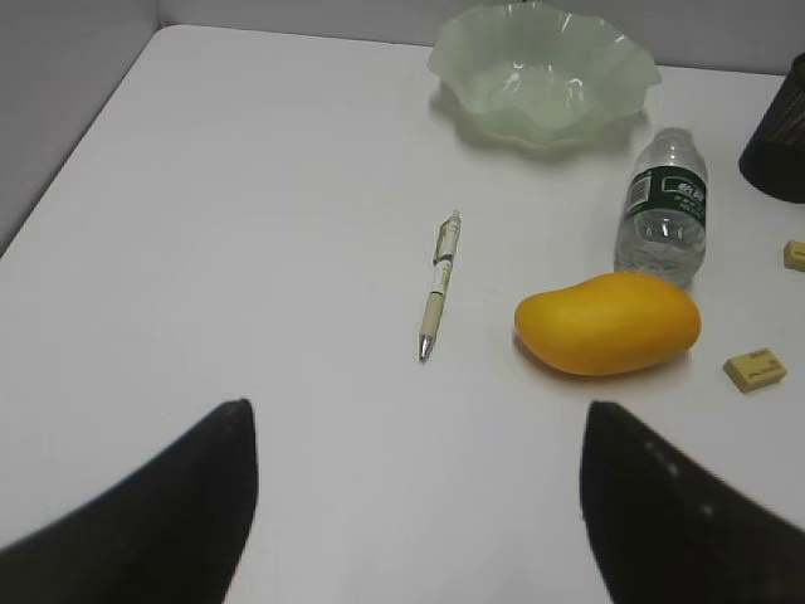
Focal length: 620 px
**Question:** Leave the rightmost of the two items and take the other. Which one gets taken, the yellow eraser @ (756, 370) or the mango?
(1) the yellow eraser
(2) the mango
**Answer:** 2

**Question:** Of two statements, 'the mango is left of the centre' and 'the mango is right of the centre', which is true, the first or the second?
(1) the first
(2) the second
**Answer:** 2

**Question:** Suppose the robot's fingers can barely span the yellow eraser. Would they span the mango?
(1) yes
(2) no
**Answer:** 2

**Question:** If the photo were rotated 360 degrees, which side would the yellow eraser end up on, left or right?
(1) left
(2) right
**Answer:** 2

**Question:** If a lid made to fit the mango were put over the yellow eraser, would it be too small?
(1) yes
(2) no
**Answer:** 2

